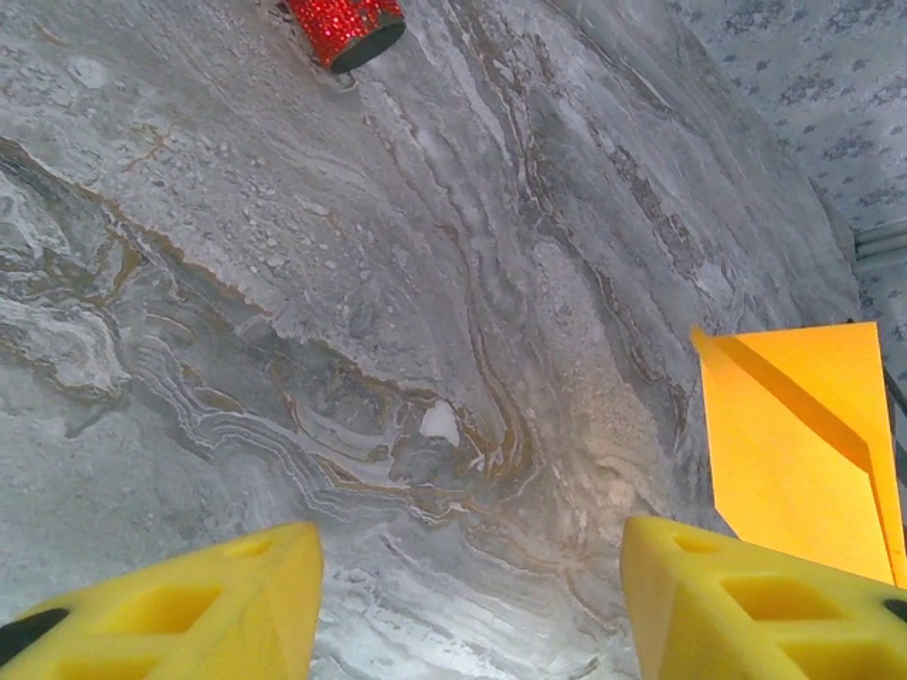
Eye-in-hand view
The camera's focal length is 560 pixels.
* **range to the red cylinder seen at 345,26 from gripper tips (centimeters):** 20.1
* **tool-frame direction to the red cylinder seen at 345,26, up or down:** up
